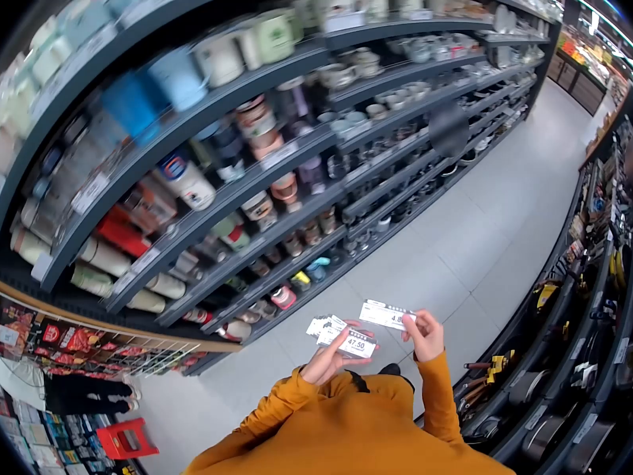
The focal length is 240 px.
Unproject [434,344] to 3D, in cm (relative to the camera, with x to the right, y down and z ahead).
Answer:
(20.3, 18.4, 35.4)

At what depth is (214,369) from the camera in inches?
58.20

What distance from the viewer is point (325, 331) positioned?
0.396 metres

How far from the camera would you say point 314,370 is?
0.365 meters

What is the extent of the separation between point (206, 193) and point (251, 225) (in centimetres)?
27.4

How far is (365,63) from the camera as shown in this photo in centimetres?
52.6

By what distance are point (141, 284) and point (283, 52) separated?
0.692 metres

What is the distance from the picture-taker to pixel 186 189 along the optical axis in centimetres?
50.8

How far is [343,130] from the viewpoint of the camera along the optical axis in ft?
2.190

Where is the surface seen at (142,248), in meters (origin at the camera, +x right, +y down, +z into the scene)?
(-0.457, 0.027, 0.517)

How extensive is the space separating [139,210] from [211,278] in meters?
0.383

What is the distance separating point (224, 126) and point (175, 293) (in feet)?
1.957

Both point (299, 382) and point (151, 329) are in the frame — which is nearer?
point (299, 382)

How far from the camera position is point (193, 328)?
1.033 m

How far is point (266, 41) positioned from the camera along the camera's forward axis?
34.6cm

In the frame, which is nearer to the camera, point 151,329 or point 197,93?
point 197,93

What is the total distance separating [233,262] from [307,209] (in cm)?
32.5

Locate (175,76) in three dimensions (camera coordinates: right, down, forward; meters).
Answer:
(-0.259, -0.293, 0.314)

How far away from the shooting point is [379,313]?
0.408 m

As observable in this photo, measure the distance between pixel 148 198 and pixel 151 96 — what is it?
280 millimetres
